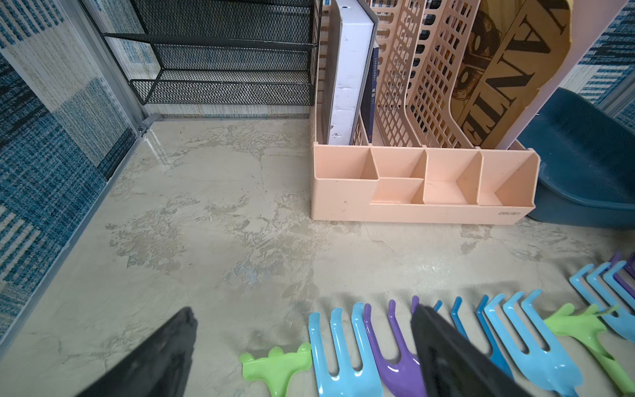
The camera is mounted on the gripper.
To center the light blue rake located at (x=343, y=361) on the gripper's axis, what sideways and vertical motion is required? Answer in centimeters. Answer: The in-plane displacement from the gripper axis to the light blue rake located at (x=343, y=361) amounts to 3.8 centimeters right and 16.9 centimeters down.
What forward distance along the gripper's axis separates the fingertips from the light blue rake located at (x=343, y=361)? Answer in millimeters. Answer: The forward offset of the light blue rake located at (x=343, y=361) from the gripper's fingertips along the gripper's pointing direction is 73 millimeters.
